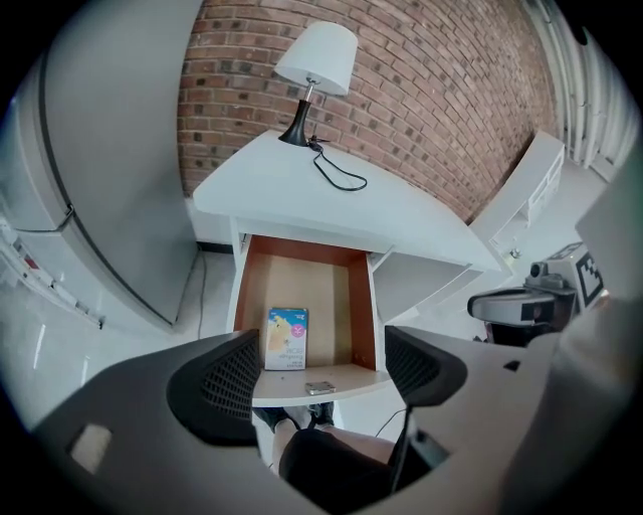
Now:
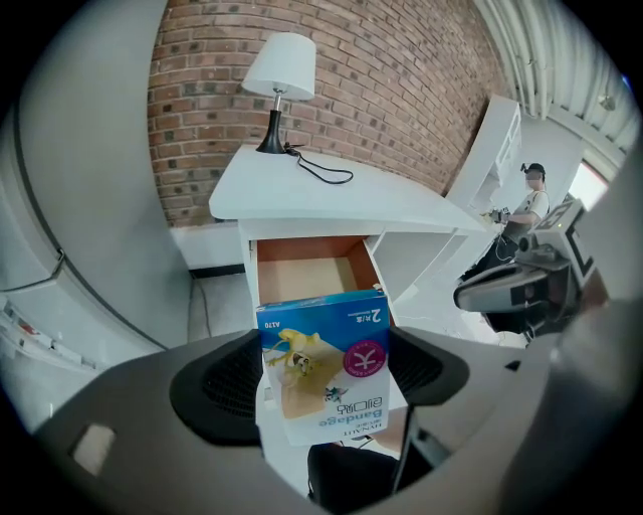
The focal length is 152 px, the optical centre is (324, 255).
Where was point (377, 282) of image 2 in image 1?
[369, 301]
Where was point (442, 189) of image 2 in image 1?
[468, 216]
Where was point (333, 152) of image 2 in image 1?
[360, 154]
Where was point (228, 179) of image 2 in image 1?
[231, 165]
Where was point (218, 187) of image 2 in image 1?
[215, 173]
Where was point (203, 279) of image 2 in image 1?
[208, 252]
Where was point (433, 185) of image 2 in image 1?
[459, 210]
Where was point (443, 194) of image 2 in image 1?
[468, 222]
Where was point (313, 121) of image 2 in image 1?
[346, 118]
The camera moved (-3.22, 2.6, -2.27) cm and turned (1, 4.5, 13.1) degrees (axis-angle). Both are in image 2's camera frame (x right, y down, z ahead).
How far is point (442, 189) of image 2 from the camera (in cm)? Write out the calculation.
Match in image 1: (468, 216)
Lens distortion: too large to triangulate
Depth by eye ≈ 126.3 cm
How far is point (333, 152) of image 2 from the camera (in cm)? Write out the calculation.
Match in image 1: (360, 154)
Lens distortion: too large to triangulate
Depth by eye ≈ 68.7 cm
